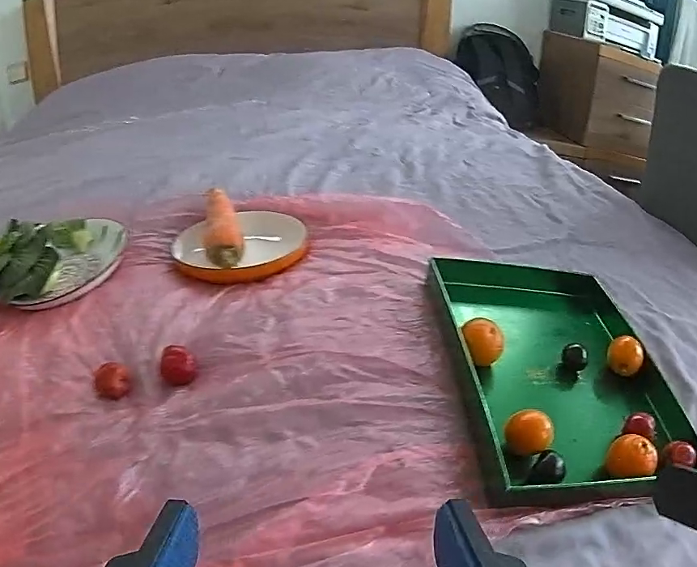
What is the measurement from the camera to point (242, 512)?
29.6 centimetres

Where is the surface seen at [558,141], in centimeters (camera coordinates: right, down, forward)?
(78.8, -56.5, 172.3)

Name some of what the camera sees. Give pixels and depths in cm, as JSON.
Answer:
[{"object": "carrot", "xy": [223, 226], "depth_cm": 57.1}, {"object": "pink plastic sheet", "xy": [278, 451], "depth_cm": 34.6}]

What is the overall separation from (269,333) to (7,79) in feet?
6.04

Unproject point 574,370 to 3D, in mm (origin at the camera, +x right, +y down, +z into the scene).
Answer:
(225, 77, 453)

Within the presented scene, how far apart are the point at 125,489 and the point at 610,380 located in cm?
45.5

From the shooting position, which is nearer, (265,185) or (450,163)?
(265,185)

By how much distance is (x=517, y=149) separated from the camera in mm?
1120

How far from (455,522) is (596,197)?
93.4cm

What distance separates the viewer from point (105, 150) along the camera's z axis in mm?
971

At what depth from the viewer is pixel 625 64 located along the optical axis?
5.102 ft

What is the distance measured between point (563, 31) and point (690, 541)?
200.7 cm

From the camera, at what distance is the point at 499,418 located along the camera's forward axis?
39.4 cm

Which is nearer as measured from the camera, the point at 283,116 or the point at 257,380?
the point at 257,380

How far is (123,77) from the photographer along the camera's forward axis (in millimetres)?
1344

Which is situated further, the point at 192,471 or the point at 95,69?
the point at 95,69

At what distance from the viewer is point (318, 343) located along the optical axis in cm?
45.1

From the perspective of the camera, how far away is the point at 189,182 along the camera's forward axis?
0.79 metres
